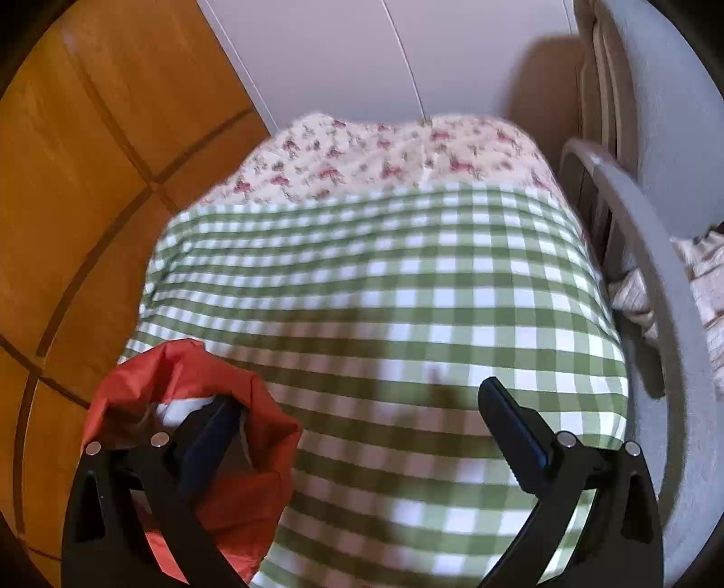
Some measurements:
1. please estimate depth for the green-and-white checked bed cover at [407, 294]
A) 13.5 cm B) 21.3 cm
B)
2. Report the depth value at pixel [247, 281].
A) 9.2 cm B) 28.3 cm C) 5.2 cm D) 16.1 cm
B)
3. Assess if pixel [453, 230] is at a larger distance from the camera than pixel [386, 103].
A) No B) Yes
A)
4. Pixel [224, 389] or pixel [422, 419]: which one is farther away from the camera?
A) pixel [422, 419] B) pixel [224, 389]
A)
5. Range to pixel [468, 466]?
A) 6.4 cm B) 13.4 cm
B)
